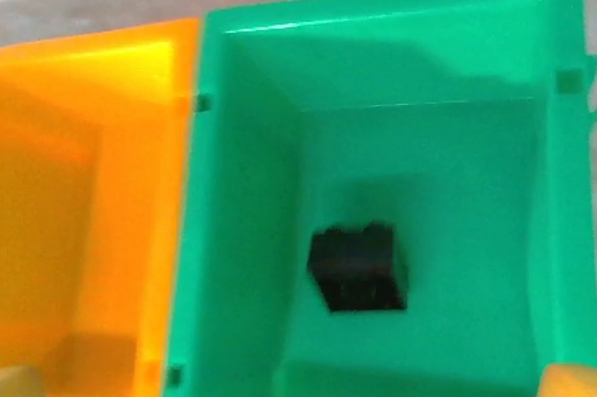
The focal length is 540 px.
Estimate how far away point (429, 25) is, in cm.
16.8
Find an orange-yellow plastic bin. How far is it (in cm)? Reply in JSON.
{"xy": [47, 272], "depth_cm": 26.5}
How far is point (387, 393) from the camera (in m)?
0.215
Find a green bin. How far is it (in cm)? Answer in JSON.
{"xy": [422, 112], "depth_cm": 23.2}
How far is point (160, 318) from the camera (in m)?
0.173
